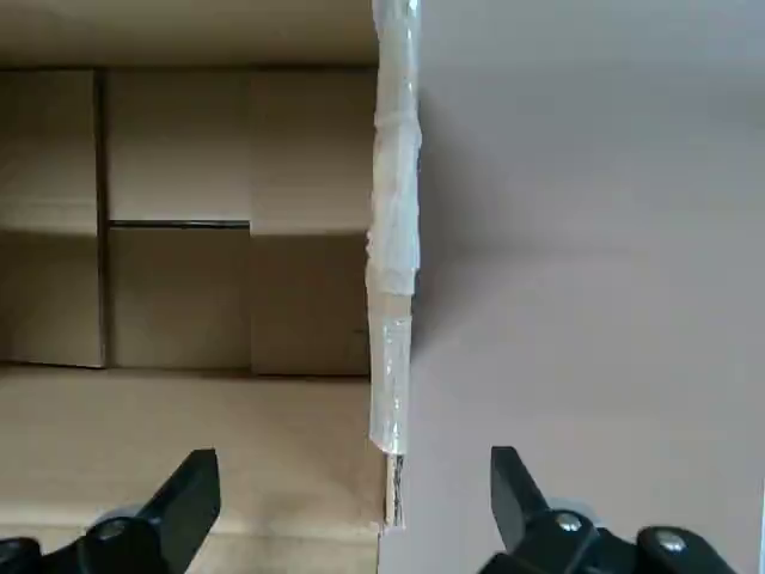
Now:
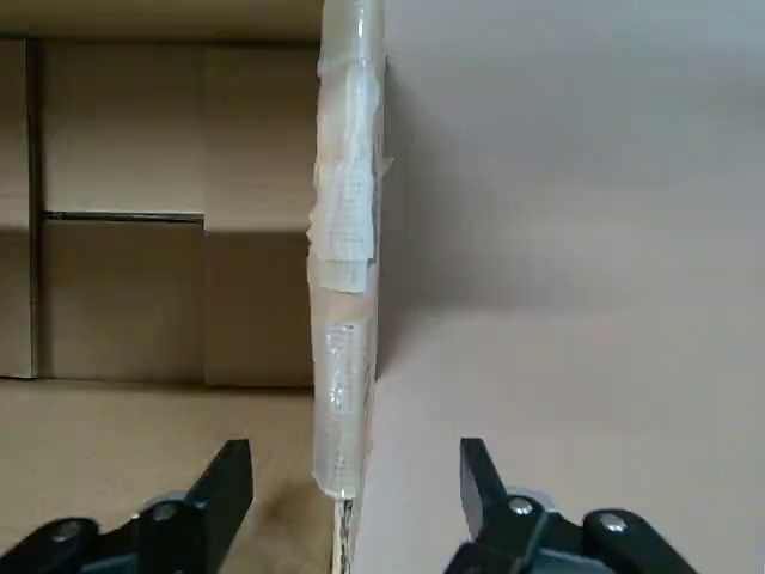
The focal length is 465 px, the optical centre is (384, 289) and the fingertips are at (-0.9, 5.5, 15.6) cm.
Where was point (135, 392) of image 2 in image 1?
[192, 380]
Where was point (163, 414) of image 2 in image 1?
[217, 397]
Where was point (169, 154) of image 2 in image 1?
[218, 167]
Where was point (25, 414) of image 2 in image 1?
[100, 398]
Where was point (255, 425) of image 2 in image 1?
[298, 406]
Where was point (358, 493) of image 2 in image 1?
[406, 451]
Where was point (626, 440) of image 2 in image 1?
[633, 420]
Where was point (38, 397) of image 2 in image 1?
[108, 385]
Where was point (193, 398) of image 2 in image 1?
[242, 384]
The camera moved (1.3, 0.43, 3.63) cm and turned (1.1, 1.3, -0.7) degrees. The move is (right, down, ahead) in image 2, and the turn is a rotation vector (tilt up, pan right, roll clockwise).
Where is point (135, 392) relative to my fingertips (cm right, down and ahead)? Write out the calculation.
Match in image 1: (192, 380)
Lens distortion: small
Corrected for the turn = (192, 380) rotated by (-1.1, -1.3, 0.7) degrees = (178, 388)
Parallax in x = 178 - 135 = 43 px
Pixels from centre = 178 - 384 = -206 px
Depth = (focal length * move right - pixels from centre * move ahead) / parallax = (465 * 1.3 - (-206) * 3.63) / 43 = (604.5 - (-747.78)) / 43 = 1352.28 / 43 = 31.4 cm
Right of the camera: about -17.0 cm
Down from the camera: about 7.1 cm
Offset = (right, down, depth) - fingertips = (-17.0, 7.1, 31.4) - (-0.9, 5.5, 15.6) = (-16.1, 1.6, 15.8) cm
Between the fingers? no
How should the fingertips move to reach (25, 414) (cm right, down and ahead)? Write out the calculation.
Match in image 1: (100, 398)
Lens distortion: small
Corrected for the turn = (100, 398) rotated by (-1.1, -1.3, 0.7) degrees = (83, 405)
Parallax in x = 83 - 25 = 58 px
Pixels from centre = 83 - 384 = -301 px
Depth = (focal length * move right - pixels from centre * move ahead) / parallax = (465 * 1.3 - (-301) * 3.63) / 58 = (604.5 - (-1092.63)) / 58 = 1697.13 / 58 = 29.3 cm
Right of the camera: about -22.9 cm
Down from the camera: about 8.0 cm
Offset = (right, down, depth) - fingertips = (-22.9, 8.0, 29.3) - (-0.9, 5.5, 15.6) = (-22.0, 2.5, 13.7) cm
Between the fingers? no
